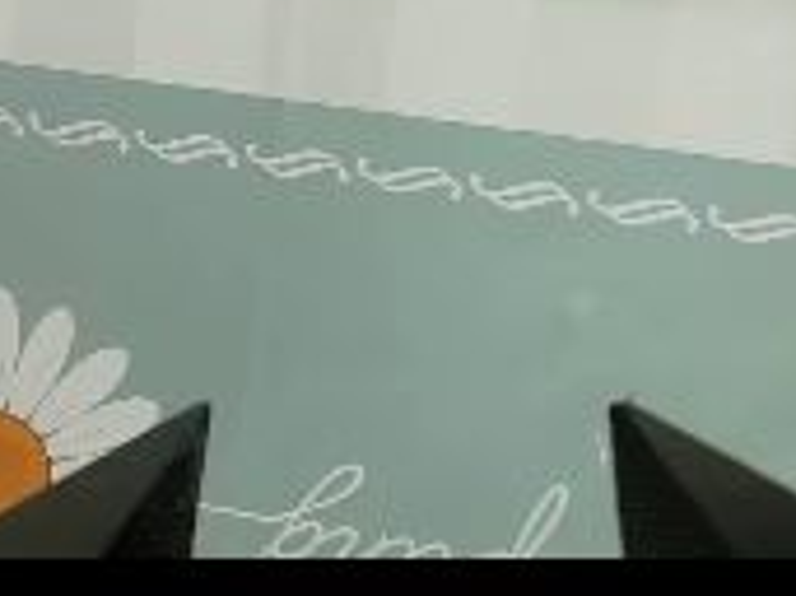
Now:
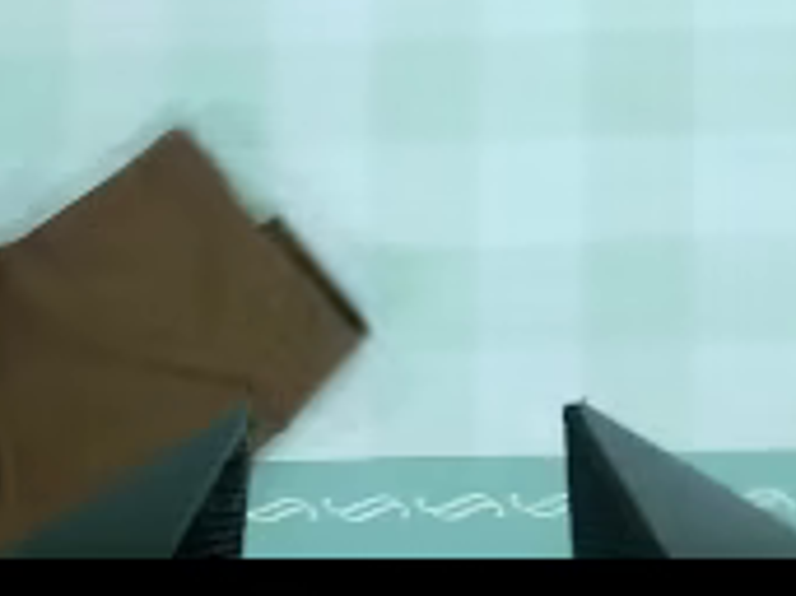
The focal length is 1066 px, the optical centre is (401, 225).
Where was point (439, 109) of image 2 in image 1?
out of view
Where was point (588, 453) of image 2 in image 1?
on the gripper
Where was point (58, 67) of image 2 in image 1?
out of view
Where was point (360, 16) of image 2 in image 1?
out of view
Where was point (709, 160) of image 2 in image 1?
out of view
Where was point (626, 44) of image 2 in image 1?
out of view
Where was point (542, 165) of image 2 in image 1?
out of view
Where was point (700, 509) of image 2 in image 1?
on the gripper
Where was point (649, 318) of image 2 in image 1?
out of view
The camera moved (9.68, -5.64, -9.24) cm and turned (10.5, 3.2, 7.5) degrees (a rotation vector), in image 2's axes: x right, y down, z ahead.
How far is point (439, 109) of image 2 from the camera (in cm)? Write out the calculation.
Same point in image 1: out of view, so can't triangulate
Estimated depth ~ 41.5 cm
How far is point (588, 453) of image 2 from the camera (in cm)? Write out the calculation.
Same point in image 1: it moves with the camera, so can't triangulate
Estimated depth ~ 17.6 cm
